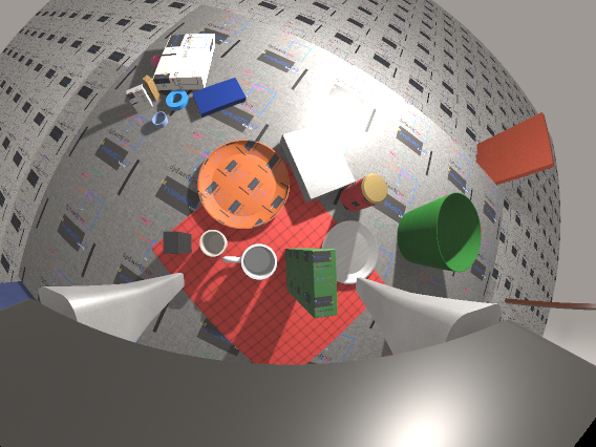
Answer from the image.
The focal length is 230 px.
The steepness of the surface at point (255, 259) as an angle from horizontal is 0 deg.
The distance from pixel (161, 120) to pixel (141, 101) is 0.079 metres.
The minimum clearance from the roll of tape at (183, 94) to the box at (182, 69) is 0.011 metres.
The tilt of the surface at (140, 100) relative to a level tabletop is 90 deg.
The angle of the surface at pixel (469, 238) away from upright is 5 deg.
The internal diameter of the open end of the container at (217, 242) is 0.046 metres.
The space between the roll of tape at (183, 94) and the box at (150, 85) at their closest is 0.030 metres.
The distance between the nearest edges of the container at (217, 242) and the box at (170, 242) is 0.033 metres.
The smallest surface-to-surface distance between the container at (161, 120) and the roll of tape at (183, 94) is 0.024 metres.
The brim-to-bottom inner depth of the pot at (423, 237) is 0.164 metres.
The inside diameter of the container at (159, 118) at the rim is 0.035 metres.
